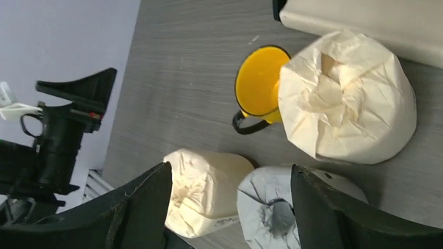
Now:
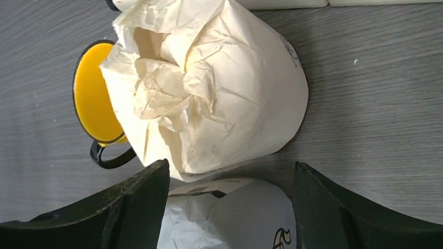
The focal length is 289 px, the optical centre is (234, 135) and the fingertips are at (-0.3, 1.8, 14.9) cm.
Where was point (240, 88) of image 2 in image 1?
[380, 112]
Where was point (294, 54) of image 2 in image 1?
[415, 99]
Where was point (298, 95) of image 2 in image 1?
[409, 129]
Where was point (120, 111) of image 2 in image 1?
[283, 99]
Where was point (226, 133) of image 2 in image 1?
[361, 137]
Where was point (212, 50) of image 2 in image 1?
[370, 83]
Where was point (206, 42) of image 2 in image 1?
[368, 77]
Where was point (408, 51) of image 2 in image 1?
out of view
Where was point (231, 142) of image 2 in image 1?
[361, 144]
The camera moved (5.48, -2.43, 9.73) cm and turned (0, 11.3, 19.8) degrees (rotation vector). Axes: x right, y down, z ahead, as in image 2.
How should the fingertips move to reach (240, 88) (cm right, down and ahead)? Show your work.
Match in image 1: (380, 112)
Lens distortion: small
Corrected for the turn = (380, 112) rotated by (0, -11.3, -19.8) degrees = (300, 78)
Shift in x = 300 − 240 = 60 px
Pixels from centre = 300 − 234 = 66 px
Depth = (focal length × move right − pixels from centre × move ahead) ÷ shift = (289 × 5.48 − 66 × 9.73) ÷ 60 = (1583.72 − 642.18) ÷ 60 = 941.54 ÷ 60 = 15.7 cm
Right of the camera = (x − centre x) × depth ÷ focal length = (240 − 234) × 15.7 ÷ 289 = 0.3 cm
Down from the camera = (y − centre y) × depth ÷ focal length = (88 − 135) × 15.7 ÷ 289 = -2.6 cm
From the fingertips = (right, down, depth) − fingertips = (0.3, -2.6, 15.7) − (-0.3, 1.8, 14.9) = (0.6, -4.4, 0.8) cm
Between the fingers? no
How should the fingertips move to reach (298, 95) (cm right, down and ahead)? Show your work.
Match in image 1: (409, 129)
Lens distortion: small
Corrected for the turn = (409, 129) rotated by (0, -11.3, -19.8) degrees = (329, 85)
Shift in x = 329 − 298 = 31 px
Pixels from centre = 329 − 234 = 95 px
Depth = (focal length × move right − pixels from centre × move ahead) ÷ shift = (289 × 5.48 − 95 × 9.73) ÷ 31 = (1583.72 − 924.35) ÷ 31 = 659.37 ÷ 31 = 21.3 cm
Right of the camera = (x − centre x) × depth ÷ focal length = (298 − 234) × 21.3 ÷ 289 = 4.7 cm
Down from the camera = (y − centre y) × depth ÷ focal length = (95 − 135) × 21.3 ÷ 289 = -2.9 cm
From the fingertips = (right, down, depth) − fingertips = (4.7, -2.9, 21.3) − (-0.3, 1.8, 14.9) = (5.0, -4.7, 6.4) cm
Between the fingers? no
